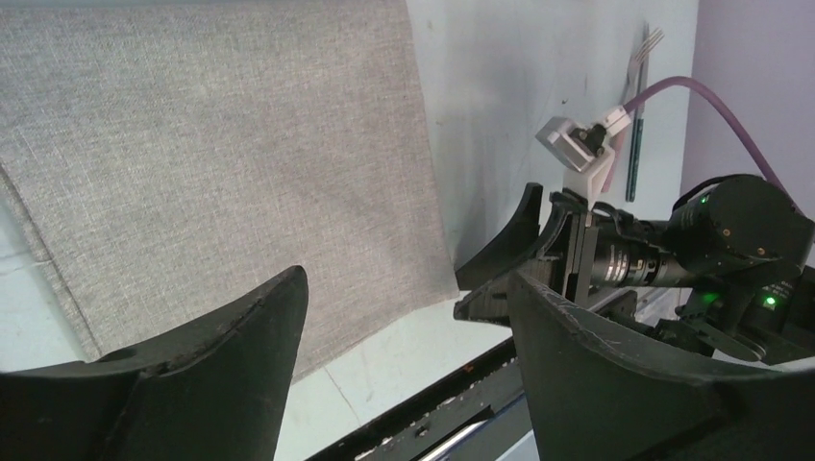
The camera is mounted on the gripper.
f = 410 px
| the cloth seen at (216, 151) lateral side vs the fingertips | Left |
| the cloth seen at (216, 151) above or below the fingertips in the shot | Above |
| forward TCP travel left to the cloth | 11.2 centimeters |
